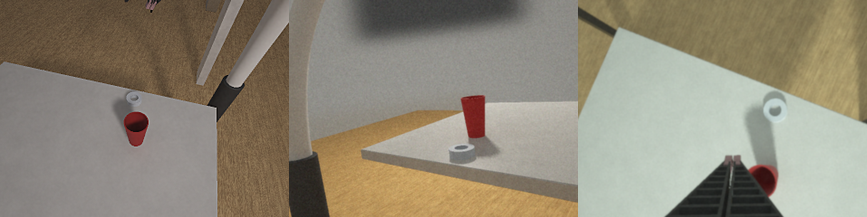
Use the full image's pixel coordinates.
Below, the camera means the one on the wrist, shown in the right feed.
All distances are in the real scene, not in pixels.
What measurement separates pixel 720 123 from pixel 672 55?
0.883ft

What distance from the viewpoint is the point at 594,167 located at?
73.4cm

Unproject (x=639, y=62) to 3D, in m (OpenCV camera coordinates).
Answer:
(-0.258, -0.143, 0.736)

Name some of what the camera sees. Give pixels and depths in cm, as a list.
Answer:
- cup [766,177]: 52.0 cm

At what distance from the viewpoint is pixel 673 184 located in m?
0.619

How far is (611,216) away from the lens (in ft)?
2.225

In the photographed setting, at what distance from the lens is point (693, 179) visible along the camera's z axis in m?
0.598

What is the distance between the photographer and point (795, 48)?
1.388 m

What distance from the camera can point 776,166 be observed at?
0.519m

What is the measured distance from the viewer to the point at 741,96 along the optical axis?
586 mm

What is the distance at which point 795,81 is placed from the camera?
1353 millimetres

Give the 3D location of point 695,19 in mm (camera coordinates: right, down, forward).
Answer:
(-190, -668, 1720)
